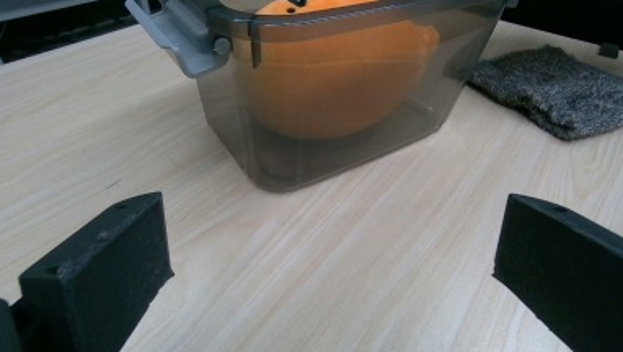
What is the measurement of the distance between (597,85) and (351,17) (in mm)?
347

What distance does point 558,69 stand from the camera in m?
0.403

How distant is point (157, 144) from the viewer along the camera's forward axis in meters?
0.289

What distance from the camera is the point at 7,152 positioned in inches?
10.64

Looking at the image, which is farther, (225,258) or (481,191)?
(481,191)

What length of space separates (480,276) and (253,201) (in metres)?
0.153

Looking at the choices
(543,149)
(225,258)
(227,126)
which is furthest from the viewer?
(543,149)

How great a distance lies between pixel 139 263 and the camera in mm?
75

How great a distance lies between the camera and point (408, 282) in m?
0.208

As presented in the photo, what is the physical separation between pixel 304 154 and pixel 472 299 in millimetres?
133

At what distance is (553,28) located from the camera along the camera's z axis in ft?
1.794

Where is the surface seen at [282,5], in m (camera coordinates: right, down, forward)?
(-0.019, -0.113, 0.234)

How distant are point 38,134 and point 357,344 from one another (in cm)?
30.4

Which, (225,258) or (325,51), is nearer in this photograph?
(325,51)

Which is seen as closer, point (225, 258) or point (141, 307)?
point (141, 307)

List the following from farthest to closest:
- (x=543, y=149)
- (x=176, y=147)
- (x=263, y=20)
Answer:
(x=543, y=149) → (x=176, y=147) → (x=263, y=20)

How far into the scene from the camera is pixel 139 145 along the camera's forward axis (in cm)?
28.6

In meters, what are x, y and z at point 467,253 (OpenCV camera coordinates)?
(0.099, 0.049, 0.227)

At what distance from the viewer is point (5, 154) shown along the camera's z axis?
26.9 centimetres

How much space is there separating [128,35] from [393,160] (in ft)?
1.241

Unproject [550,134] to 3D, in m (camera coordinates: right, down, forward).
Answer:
(0.219, -0.038, 0.331)

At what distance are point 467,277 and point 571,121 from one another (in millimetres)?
207

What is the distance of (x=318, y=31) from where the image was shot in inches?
6.48
